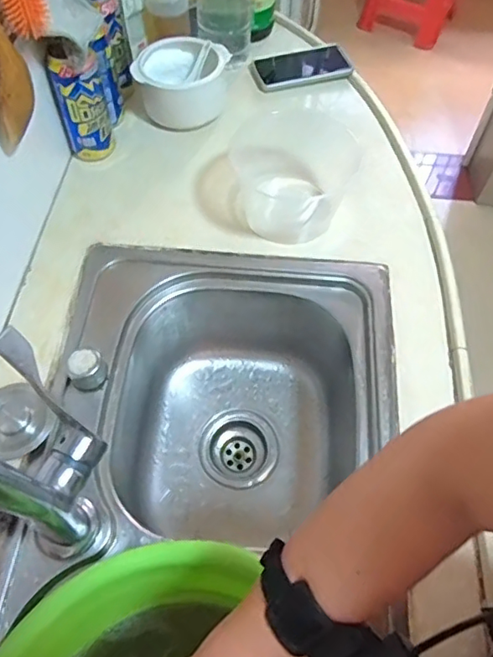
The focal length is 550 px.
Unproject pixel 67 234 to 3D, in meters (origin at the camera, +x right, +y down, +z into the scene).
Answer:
(-0.241, -0.127, 0.731)

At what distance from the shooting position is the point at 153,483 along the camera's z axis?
743mm

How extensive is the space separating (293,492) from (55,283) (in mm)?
419

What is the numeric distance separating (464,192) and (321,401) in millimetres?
1356

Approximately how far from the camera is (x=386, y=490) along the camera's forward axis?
13.46 inches

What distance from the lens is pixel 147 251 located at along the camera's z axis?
0.724 meters

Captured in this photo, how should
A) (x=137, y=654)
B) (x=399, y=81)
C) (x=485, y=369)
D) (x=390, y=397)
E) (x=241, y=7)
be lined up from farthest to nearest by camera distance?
(x=399, y=81)
(x=485, y=369)
(x=241, y=7)
(x=390, y=397)
(x=137, y=654)

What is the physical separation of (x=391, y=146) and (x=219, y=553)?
0.626 metres

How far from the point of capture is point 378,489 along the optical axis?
1.129ft

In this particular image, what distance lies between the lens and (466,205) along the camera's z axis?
1.718 m

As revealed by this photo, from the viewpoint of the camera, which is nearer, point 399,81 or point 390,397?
point 390,397

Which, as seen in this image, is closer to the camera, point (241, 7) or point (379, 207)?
point (379, 207)

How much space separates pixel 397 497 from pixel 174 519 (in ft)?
1.471

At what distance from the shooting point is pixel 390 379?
63.7cm

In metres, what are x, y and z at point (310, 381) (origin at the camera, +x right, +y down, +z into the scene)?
(0.094, 0.077, 0.808)

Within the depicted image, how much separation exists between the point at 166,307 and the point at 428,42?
1.865 metres

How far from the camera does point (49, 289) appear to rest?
699 millimetres

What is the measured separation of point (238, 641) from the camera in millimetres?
374

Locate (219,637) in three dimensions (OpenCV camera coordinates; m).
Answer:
(-0.018, 0.205, 0.379)

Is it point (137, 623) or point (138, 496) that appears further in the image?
point (138, 496)

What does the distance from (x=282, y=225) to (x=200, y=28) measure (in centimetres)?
38.8

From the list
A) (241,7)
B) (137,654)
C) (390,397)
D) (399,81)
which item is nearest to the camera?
(137,654)

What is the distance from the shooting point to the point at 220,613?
56.0 centimetres
